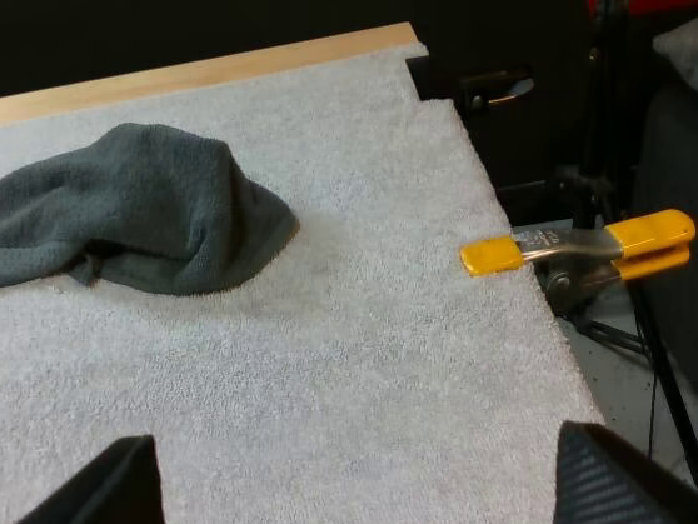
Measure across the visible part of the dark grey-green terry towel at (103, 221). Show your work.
Actual span ≈ 9.5 cm
Edges: (103, 136), (103, 277)
Span in pixels = 277 - 136 = 141 px
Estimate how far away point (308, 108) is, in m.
0.572
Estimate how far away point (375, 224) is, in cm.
48.6
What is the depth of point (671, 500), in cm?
8.7
